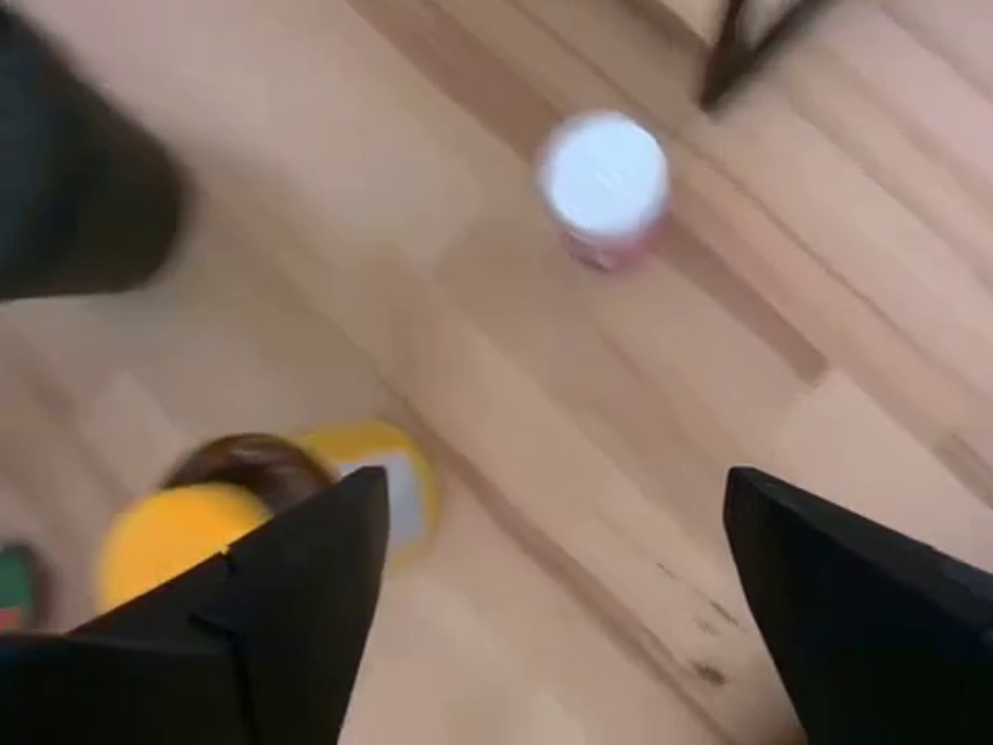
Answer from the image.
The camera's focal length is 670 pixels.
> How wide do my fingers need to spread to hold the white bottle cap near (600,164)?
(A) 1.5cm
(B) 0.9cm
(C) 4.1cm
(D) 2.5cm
(C)
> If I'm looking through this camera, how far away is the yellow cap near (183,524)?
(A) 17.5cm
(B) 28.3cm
(A)
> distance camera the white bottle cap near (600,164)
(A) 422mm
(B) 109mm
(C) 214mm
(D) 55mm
(C)
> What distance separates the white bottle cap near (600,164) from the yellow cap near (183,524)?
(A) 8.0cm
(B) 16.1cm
(B)
